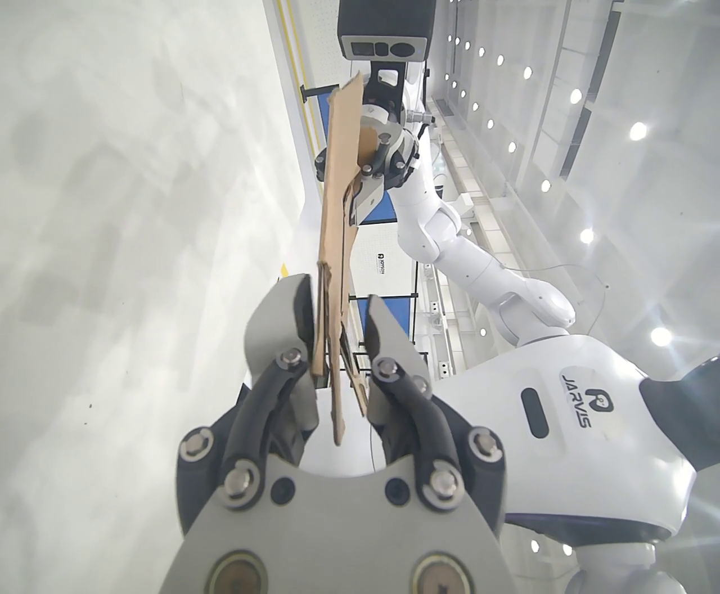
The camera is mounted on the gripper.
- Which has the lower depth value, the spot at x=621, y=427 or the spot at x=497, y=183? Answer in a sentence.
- In the depth comparison of the spot at x=621, y=427 and the spot at x=497, y=183, the closer one is the spot at x=621, y=427.
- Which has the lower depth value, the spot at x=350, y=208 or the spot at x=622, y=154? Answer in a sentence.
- In the depth comparison of the spot at x=350, y=208 and the spot at x=622, y=154, the closer one is the spot at x=350, y=208.
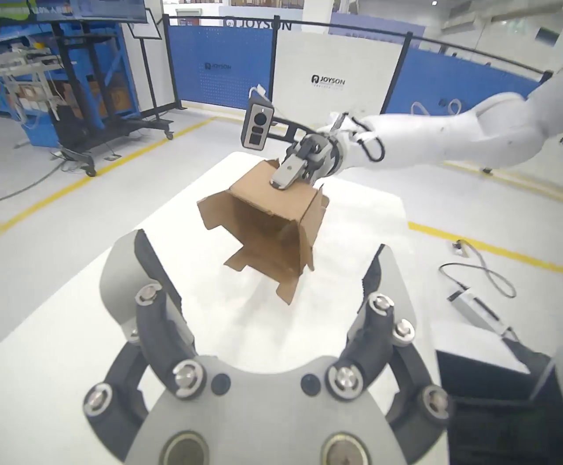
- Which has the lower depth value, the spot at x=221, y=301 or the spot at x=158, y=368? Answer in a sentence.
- In the depth comparison of the spot at x=221, y=301 and the spot at x=158, y=368, the closer one is the spot at x=158, y=368.
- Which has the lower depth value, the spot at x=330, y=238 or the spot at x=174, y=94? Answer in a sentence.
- In the depth comparison of the spot at x=330, y=238 and the spot at x=174, y=94, the closer one is the spot at x=330, y=238.
